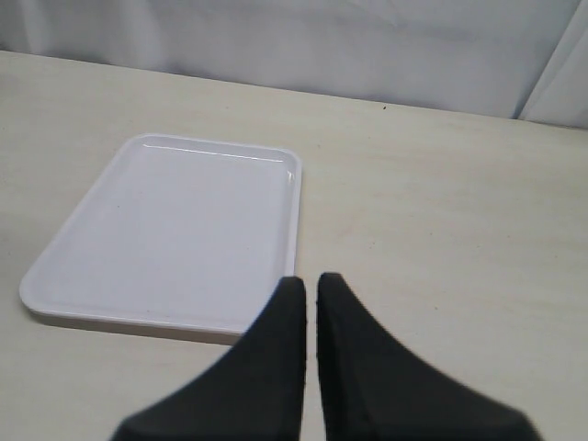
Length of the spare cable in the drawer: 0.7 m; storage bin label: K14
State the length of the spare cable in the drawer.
0.7 m

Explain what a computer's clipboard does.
It temporarily holds copied or cut data so that it can be pasted elsewhere.

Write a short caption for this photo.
Empty white tray on a table

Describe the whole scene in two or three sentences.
An empty white tray sits on the left side of a pale, wood-toned table. A light grey curtain-like backdrop hangs behind the table, and the dark tips of a gripper reach in from the bottom edge. The rest of the tabletop is clear.

need distance the spot at pixel <417, 188> to the pale cloth backdrop @ <277, 38>
No need to be exact.
~29 centimetres

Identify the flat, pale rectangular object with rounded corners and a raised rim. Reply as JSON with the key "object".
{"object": "tray"}

Checking: how far is the pale cloth backdrop @ <277, 38> from my camera right now? No need to be exact.
That's 62 centimetres.

Compared with the spot at pixel <277, 52>, is the spot at pixel <184, 204> closer to the camera? Answer yes or no.
yes

